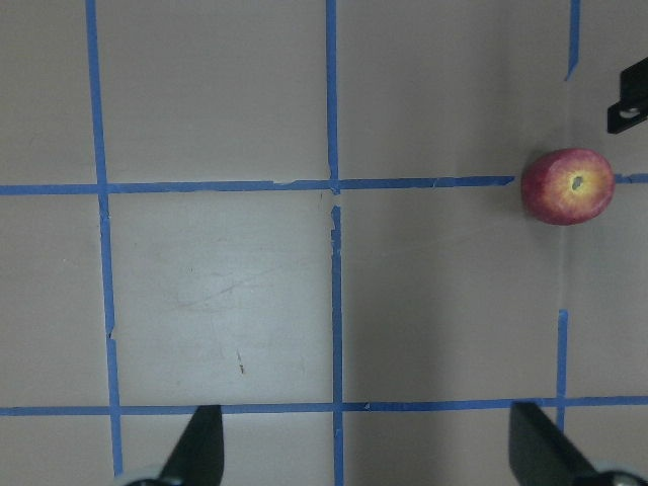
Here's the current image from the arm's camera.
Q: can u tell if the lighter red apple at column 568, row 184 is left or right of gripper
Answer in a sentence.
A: To bring the tool in line with the lighter red apple at column 568, row 184, nudge it right.
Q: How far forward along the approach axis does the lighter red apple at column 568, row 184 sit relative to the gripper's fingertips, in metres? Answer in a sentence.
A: Only counting the approach direction, the lighter red apple at column 568, row 184 is forward of the fingertip plane by 0.274 metres.
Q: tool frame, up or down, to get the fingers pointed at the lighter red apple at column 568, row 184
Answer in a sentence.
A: For pointing at the lighter red apple at column 568, row 184, the required vertical shift in the end effector's frame is up.
